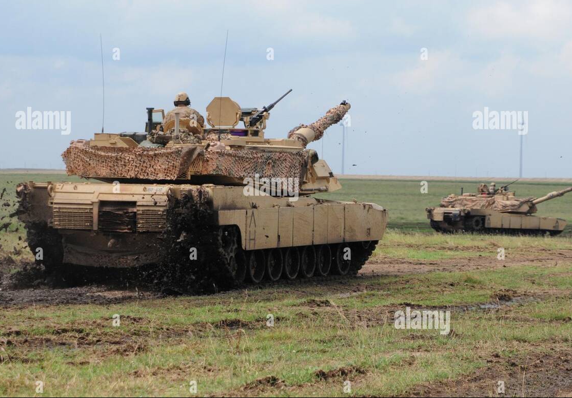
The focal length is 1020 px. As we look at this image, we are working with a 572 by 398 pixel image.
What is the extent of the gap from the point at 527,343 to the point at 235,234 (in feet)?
21.9

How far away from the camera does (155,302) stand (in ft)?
50.6

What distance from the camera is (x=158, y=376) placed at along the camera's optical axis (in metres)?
9.60

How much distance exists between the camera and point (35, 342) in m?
11.4

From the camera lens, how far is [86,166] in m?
18.6

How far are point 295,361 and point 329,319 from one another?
3428 millimetres

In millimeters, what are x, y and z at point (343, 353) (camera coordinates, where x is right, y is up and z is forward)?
(632, -1683, 11077)

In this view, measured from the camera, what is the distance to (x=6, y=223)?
18.5 m

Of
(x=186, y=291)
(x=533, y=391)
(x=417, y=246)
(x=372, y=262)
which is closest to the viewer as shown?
(x=533, y=391)

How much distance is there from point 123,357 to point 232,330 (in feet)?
8.21

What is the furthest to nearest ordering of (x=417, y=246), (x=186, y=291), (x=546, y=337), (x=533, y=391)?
(x=417, y=246) > (x=186, y=291) > (x=546, y=337) > (x=533, y=391)

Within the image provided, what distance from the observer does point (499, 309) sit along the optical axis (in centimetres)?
1570

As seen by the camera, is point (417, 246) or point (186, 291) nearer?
point (186, 291)

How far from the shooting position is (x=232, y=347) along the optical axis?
444 inches

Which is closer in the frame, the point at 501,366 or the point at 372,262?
the point at 501,366

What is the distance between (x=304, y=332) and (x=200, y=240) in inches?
178

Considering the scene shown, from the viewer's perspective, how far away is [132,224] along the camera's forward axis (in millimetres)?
16929

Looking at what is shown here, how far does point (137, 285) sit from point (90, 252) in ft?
3.34

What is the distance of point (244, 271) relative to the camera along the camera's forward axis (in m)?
18.3

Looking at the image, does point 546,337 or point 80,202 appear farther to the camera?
point 80,202

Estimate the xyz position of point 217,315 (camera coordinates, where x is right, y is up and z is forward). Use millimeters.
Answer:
(-927, -1590, 13797)

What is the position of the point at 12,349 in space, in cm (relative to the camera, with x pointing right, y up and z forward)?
(-293, -161, 1083)

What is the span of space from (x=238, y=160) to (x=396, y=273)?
5.70 metres
